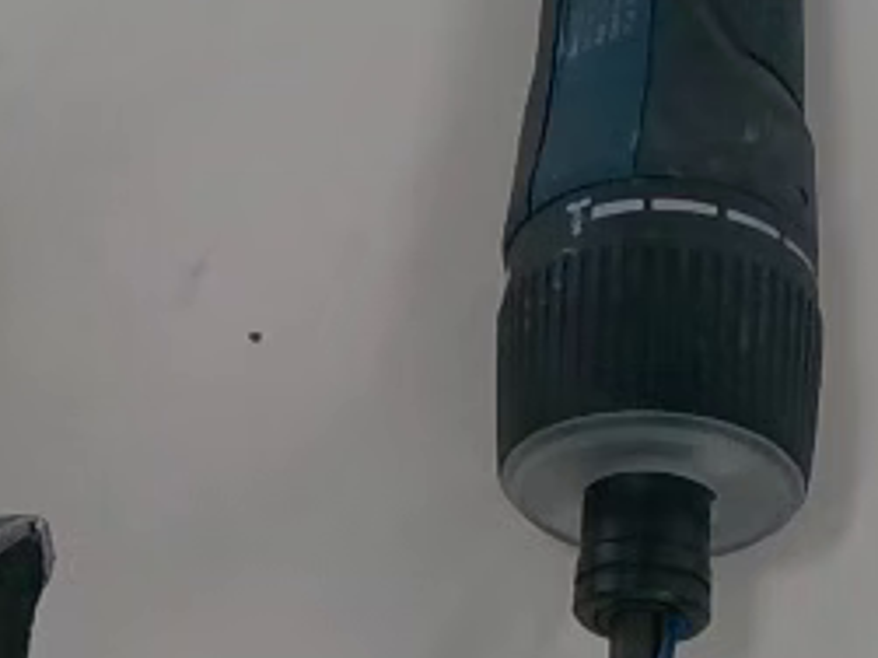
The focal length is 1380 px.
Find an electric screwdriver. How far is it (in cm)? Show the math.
Position in the image: (659, 313)
Opposite edges: (498, 388), (816, 388)
Span in pixels = 816 − 498 = 318 px
Physical span ≈ 3.6 cm
Distance from the camera = focal length × physical span ÷ span in pixels = 1380 × 3.6 ÷ 318 = 15.6 cm
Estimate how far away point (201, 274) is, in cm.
18.0
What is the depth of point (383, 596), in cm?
15.5
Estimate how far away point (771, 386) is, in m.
0.147
